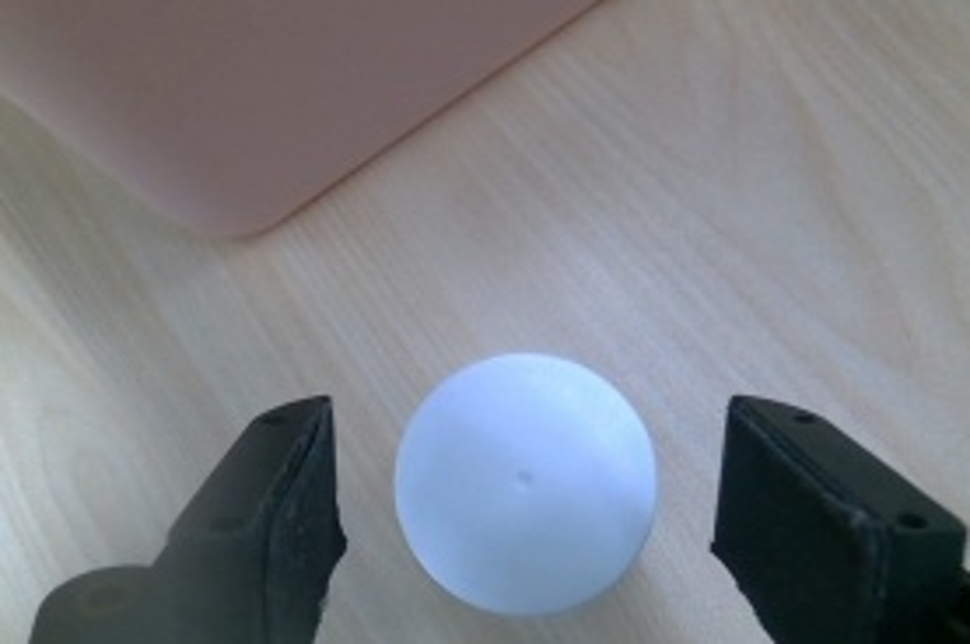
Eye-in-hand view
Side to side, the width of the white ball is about 0.039 meters.
